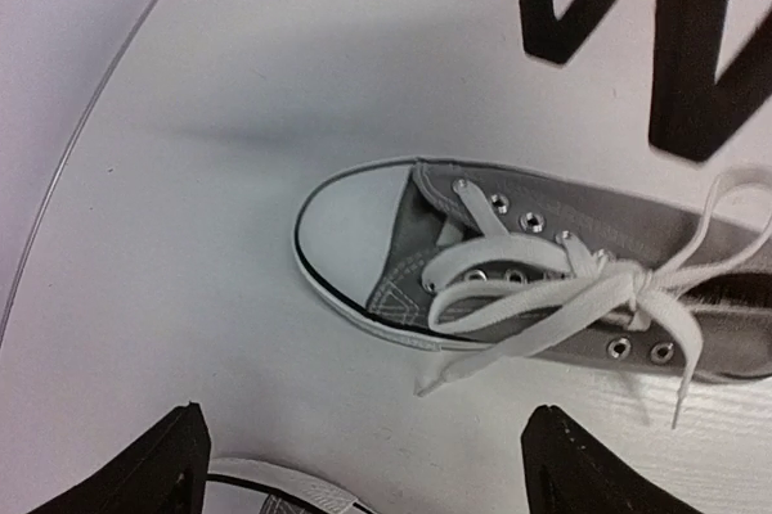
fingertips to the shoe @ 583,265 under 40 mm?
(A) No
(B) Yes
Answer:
A
